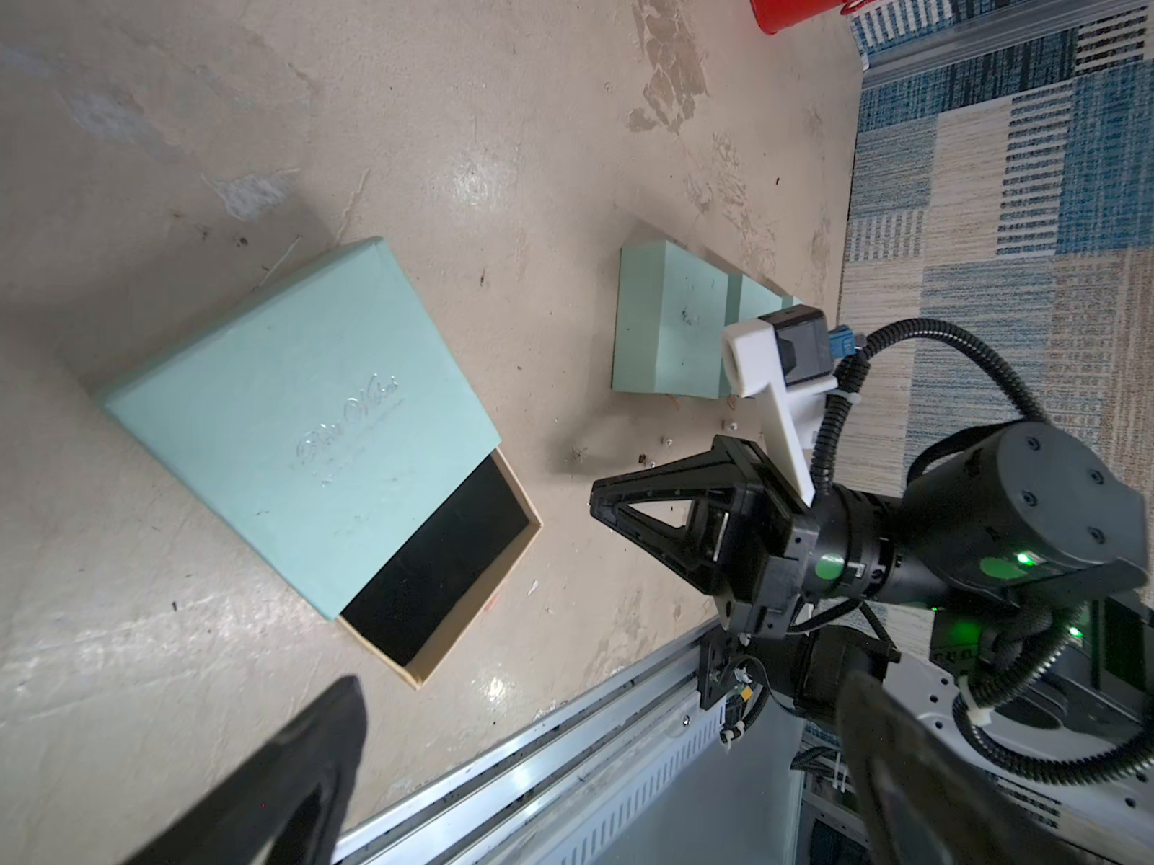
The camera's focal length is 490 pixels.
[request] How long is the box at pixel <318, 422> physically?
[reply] My estimate is 14.4 centimetres.
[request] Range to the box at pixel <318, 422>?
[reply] The camera is 15.0 centimetres from the box at pixel <318, 422>.
